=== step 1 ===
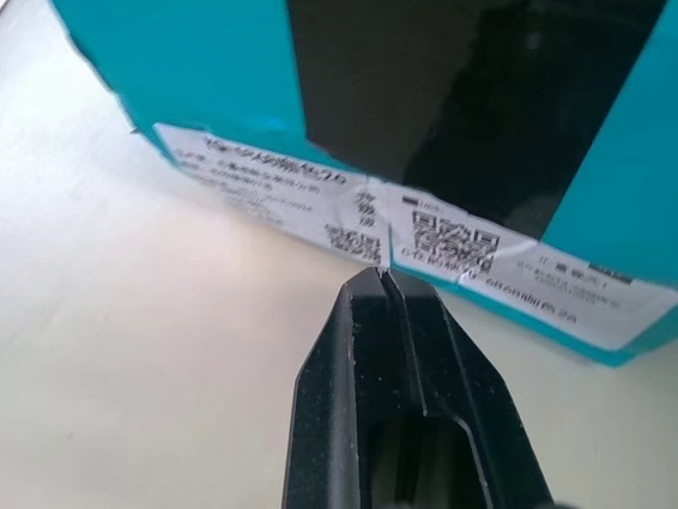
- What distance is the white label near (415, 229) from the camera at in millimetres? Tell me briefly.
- Depth: 109 mm.
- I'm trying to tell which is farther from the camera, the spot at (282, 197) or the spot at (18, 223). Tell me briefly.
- The farther one is the spot at (18, 223).
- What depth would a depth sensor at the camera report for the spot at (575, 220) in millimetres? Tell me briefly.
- Somewhere near 84 mm.
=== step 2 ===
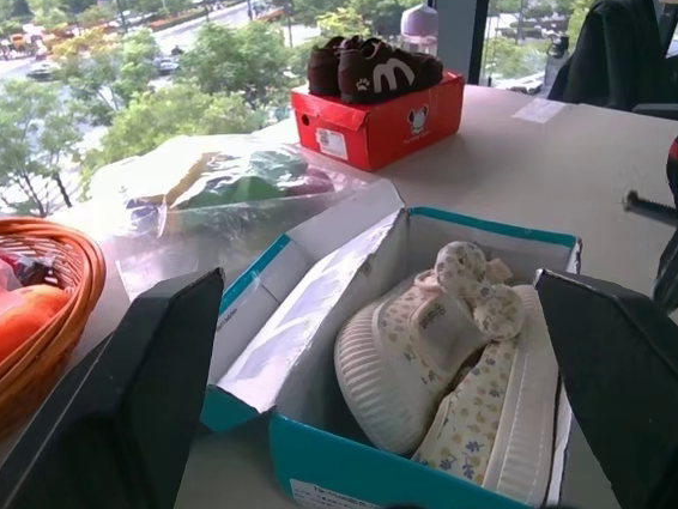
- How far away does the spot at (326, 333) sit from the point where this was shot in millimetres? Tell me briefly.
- Maybe 281 mm.
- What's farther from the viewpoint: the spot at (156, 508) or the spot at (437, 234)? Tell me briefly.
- I think the spot at (437, 234).
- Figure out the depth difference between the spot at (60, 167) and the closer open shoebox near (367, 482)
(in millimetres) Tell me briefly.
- 694 mm behind.
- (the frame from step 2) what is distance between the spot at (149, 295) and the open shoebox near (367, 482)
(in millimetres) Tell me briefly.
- Looks like 185 mm.
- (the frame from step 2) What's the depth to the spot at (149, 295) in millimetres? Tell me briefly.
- The depth is 79 mm.
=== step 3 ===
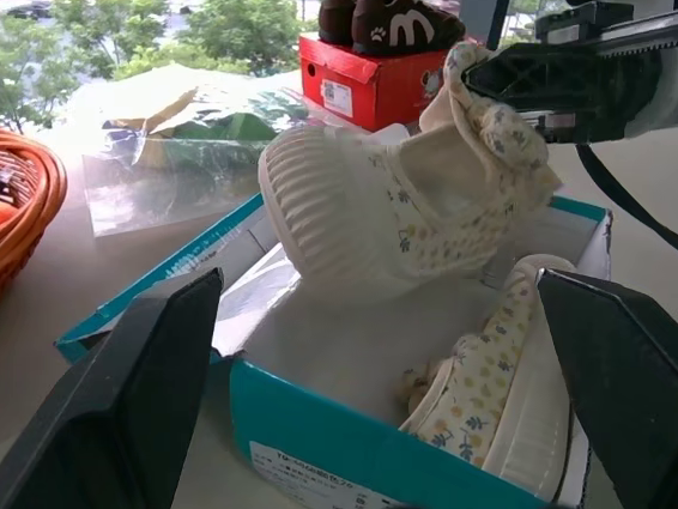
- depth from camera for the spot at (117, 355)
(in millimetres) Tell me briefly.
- Depth: 66 mm.
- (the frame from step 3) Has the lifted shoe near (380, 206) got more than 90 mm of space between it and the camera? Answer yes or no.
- yes
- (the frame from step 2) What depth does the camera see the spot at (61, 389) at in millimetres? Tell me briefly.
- Close to 62 mm.
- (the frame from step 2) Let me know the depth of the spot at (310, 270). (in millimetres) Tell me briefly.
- I'd say 378 mm.
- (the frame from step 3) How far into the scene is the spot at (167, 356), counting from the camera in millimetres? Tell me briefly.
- Depth: 72 mm.
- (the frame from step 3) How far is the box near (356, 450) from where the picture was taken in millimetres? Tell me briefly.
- Roughly 183 mm.
